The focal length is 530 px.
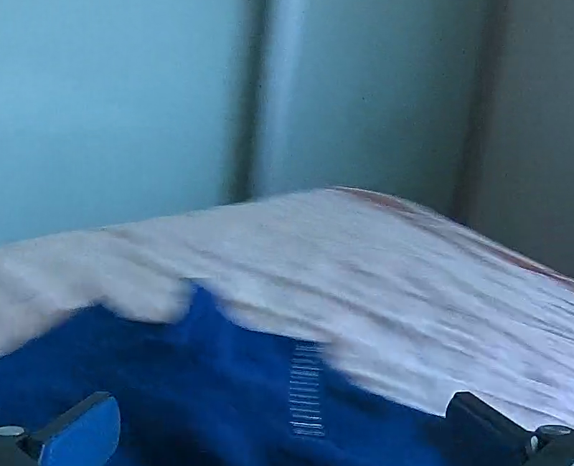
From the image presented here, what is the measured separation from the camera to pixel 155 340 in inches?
13.26

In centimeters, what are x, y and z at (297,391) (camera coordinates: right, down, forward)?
(0.7, 10.2, 33.3)

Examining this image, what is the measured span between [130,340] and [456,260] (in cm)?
40.0

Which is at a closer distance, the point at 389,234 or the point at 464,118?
the point at 389,234

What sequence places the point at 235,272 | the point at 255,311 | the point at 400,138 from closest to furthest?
1. the point at 255,311
2. the point at 235,272
3. the point at 400,138

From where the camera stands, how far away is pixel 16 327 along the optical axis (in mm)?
344

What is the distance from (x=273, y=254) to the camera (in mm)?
538

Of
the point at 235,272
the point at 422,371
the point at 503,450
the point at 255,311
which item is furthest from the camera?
the point at 235,272

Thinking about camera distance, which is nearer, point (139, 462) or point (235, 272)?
point (139, 462)

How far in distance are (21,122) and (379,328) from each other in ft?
2.024

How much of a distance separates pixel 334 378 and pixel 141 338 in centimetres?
13.3

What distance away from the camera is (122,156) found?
0.865 m

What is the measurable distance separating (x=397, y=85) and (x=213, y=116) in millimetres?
497

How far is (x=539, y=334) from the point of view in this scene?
45.2 centimetres

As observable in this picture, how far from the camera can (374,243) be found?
60.7 cm

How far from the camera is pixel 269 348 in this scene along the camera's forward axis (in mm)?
375

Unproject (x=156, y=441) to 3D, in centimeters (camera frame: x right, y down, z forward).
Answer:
(-6.7, 10.4, 24.9)

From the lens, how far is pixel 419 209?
0.755 m

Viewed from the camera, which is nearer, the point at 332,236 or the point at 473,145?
the point at 332,236

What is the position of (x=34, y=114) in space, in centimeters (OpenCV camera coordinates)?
(-38.3, -18.6, 73.7)

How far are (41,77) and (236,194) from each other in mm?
455

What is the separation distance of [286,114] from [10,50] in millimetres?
542

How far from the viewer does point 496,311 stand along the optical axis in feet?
1.591
